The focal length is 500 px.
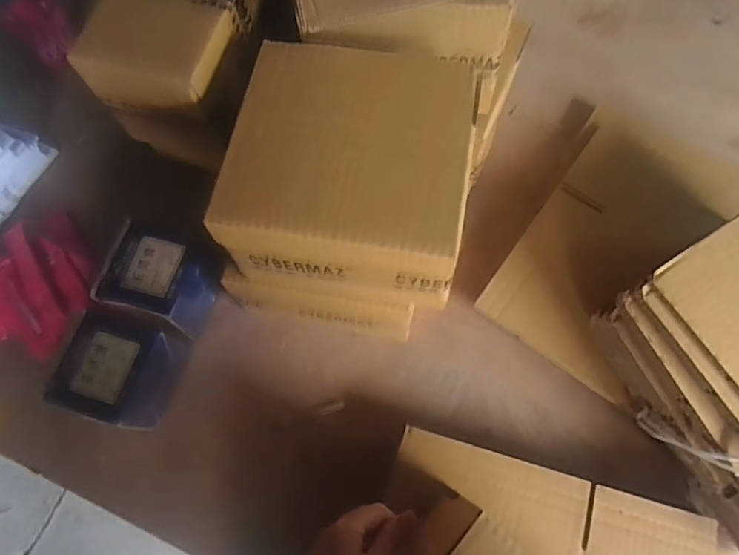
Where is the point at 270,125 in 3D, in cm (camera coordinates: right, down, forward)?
(-8.4, -12.9, 42.3)

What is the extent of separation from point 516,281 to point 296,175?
1.123ft

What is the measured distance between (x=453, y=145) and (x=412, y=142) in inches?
1.36

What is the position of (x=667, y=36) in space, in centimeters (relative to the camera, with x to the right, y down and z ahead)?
(46.9, -37.9, 78.5)

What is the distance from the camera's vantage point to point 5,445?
633 millimetres

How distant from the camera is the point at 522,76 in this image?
0.760 meters

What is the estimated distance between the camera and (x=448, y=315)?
0.627m

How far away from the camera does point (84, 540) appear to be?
135.1 centimetres

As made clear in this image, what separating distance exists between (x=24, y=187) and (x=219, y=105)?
422mm

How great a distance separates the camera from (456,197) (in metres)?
0.397

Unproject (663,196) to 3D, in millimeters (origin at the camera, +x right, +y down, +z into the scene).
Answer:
(385, -105, 652)

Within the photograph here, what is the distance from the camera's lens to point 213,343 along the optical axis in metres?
0.626

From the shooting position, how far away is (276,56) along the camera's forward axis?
45.7cm

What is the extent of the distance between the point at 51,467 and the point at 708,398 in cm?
75.0

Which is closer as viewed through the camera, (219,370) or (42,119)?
(219,370)

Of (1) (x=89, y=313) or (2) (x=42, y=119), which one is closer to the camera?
(1) (x=89, y=313)

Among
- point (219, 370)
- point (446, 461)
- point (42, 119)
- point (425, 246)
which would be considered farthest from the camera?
point (42, 119)

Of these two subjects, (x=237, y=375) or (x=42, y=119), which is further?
(x=42, y=119)

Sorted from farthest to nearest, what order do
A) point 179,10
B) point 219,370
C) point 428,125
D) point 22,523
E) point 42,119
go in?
point 22,523 > point 42,119 > point 219,370 > point 179,10 > point 428,125

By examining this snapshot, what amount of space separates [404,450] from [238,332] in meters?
0.252

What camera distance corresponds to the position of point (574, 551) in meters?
0.510

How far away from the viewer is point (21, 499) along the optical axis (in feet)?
4.470

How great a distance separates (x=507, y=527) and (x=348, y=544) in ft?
0.649
